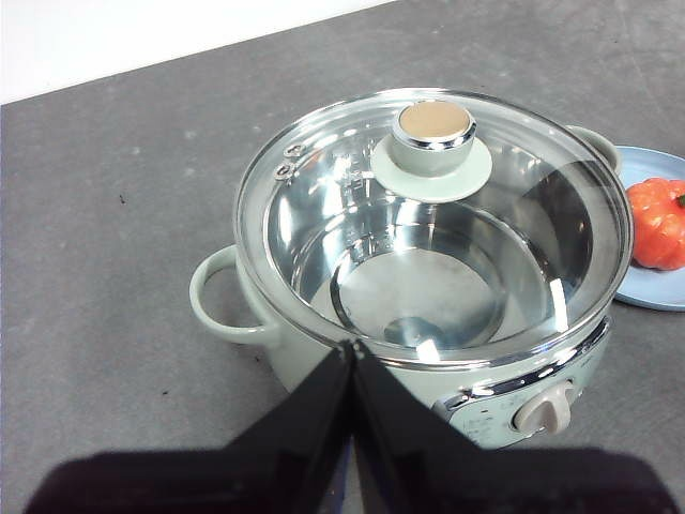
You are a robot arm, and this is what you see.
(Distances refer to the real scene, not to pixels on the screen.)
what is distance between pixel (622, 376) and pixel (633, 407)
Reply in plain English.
Around 1.0 inches.
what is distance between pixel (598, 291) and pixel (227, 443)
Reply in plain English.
Around 10.5 inches.
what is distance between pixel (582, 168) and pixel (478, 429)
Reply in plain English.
Around 7.0 inches.
